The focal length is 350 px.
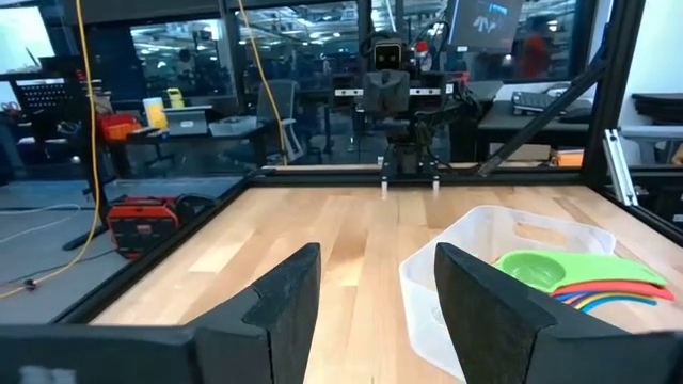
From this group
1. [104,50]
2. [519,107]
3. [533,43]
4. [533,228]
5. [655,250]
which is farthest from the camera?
[104,50]

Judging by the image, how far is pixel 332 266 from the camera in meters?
0.470

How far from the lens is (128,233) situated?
219.6 cm

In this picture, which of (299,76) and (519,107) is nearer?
(519,107)

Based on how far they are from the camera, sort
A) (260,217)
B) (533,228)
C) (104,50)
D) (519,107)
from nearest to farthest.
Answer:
(533,228)
(260,217)
(519,107)
(104,50)

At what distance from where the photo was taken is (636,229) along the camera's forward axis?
1.695 ft

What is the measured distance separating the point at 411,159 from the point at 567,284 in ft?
1.573

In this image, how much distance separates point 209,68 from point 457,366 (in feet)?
13.314

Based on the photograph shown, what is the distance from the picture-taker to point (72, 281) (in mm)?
2077

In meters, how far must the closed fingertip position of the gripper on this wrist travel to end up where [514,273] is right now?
0.245

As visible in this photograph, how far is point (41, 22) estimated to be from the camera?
3.465 meters

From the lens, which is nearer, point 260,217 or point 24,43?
point 260,217

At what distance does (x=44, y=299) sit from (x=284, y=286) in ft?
8.327

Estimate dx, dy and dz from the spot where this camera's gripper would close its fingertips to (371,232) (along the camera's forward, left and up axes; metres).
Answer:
(0.447, -0.033, -0.039)

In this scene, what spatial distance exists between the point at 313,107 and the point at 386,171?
9.954 ft

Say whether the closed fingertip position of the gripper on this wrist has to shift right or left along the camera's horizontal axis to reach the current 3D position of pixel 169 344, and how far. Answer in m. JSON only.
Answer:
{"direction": "left", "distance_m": 0.028}

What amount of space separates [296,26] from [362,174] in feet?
10.512

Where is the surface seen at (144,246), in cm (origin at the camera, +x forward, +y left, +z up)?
(220.9, 128.8, -32.8)

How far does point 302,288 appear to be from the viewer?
7.7 cm

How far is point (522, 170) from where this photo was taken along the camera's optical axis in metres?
0.747

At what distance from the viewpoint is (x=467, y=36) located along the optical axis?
1.024 meters

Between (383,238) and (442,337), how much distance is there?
25.6 cm

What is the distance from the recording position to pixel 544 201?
0.636 m

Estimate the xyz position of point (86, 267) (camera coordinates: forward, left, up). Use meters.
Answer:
(2.221, 1.674, -0.463)

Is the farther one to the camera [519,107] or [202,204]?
[519,107]

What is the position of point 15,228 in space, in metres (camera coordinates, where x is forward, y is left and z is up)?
(2.931, 2.820, -0.282)

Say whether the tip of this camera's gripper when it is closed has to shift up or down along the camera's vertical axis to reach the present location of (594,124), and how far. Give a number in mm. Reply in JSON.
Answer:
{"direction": "up", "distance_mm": 157}
